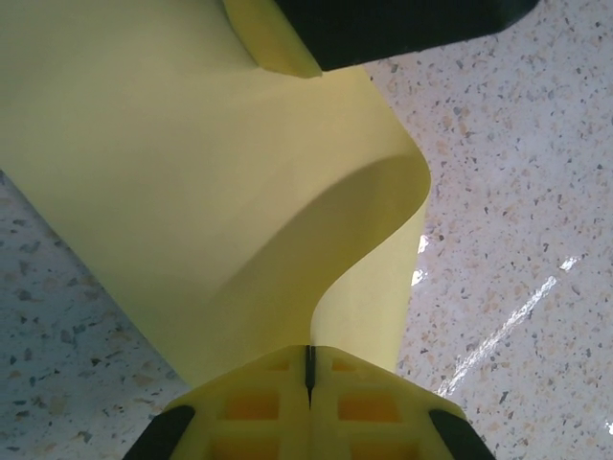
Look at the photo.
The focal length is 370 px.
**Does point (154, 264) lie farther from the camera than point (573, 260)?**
nope

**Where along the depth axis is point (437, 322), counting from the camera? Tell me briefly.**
Point (437, 322) has a depth from the camera of 13 cm.

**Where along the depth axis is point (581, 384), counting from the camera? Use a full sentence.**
From where the picture was taken, point (581, 384) is about 16 cm away.

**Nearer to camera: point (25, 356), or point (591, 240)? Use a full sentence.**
When point (25, 356) and point (591, 240) are compared by distance to the camera, the closer is point (25, 356).

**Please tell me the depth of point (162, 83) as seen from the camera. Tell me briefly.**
The camera is separated from point (162, 83) by 10 cm.

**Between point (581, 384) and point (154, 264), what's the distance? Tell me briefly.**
Straight-line distance, point (581, 384) to point (154, 264): 18 cm.

